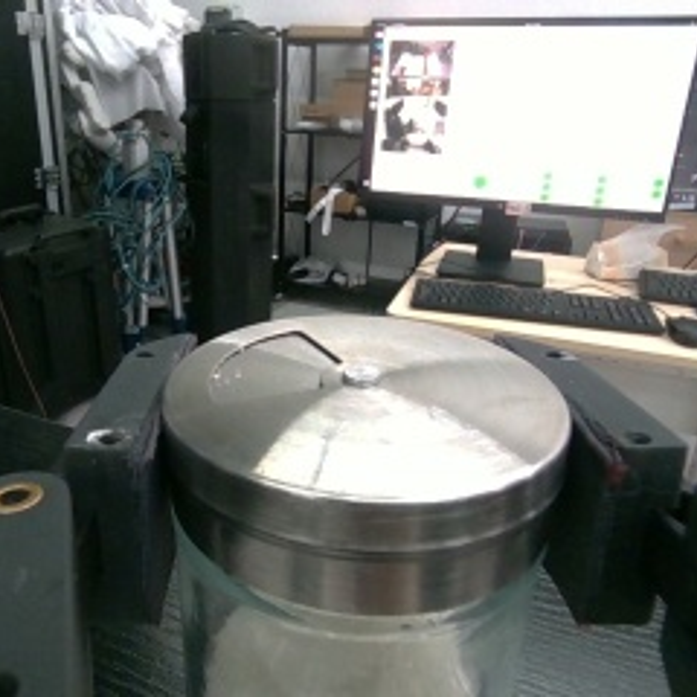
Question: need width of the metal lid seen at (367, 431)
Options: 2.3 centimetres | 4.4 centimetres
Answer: 4.4 centimetres

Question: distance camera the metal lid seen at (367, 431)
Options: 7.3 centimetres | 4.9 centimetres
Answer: 7.3 centimetres

